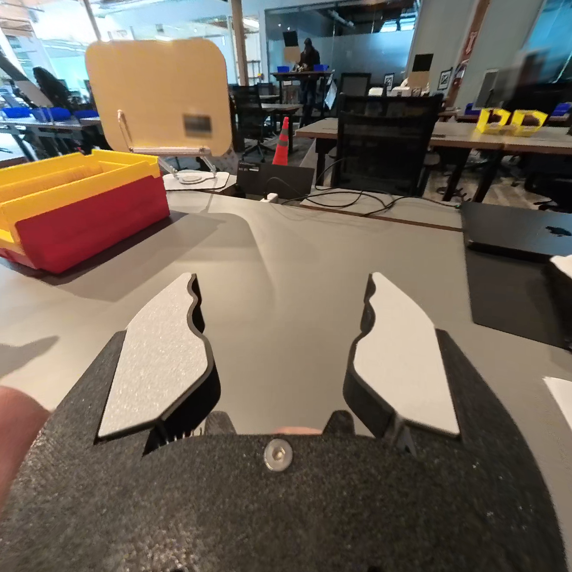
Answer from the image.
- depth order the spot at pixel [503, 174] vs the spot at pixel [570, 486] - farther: The spot at pixel [503, 174]
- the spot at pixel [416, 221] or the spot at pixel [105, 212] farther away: The spot at pixel [416, 221]
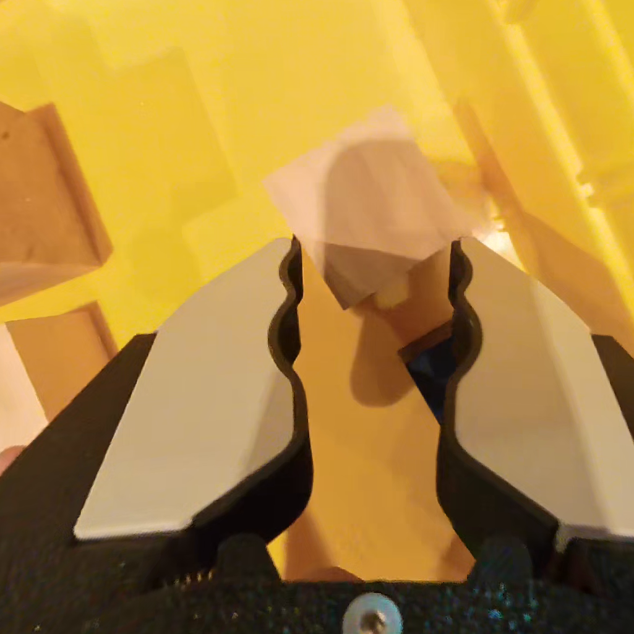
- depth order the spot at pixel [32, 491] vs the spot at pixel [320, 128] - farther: The spot at pixel [320, 128]
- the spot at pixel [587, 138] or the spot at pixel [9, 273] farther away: The spot at pixel [9, 273]
